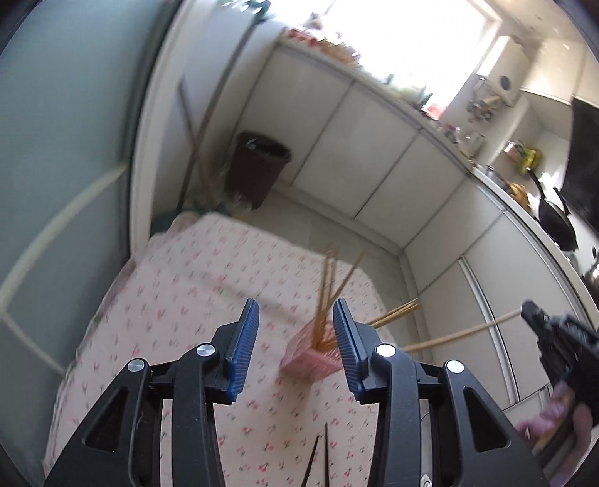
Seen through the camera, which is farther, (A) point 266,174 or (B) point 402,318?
(B) point 402,318

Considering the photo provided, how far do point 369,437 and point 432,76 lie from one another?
6.500 ft

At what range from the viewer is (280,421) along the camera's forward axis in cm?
29.4

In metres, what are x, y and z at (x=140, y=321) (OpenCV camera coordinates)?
(-0.250, 0.122, 0.298)

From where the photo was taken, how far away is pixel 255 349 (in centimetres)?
37.2

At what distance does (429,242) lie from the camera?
47.93 inches

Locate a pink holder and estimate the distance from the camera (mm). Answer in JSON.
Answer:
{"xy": [305, 361], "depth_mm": 325}

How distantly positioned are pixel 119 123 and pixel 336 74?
1001mm

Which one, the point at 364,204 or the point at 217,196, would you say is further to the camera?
the point at 364,204

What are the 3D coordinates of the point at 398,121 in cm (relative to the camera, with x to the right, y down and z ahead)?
(48.3, -59.3, 97.8)

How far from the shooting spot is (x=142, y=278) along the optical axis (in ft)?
1.151

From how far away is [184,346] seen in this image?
0.313m

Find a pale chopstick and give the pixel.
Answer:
[464,332]

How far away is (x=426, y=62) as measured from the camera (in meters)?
1.148

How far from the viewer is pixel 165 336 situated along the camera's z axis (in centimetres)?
30.7

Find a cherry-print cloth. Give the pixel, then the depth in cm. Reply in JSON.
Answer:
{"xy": [190, 288], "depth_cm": 39.1}

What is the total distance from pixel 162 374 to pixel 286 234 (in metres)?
1.035

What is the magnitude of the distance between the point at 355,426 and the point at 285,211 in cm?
104.6

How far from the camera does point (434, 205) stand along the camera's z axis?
1.213 meters

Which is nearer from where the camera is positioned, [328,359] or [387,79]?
[328,359]
